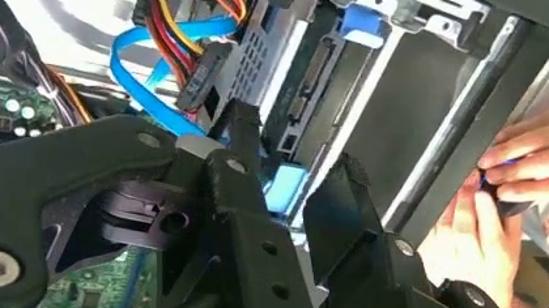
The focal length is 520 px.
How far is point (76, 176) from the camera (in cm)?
8.8
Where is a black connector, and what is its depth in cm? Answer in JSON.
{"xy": [217, 52], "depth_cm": 16.3}
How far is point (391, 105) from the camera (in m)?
0.293
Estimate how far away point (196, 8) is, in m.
0.300
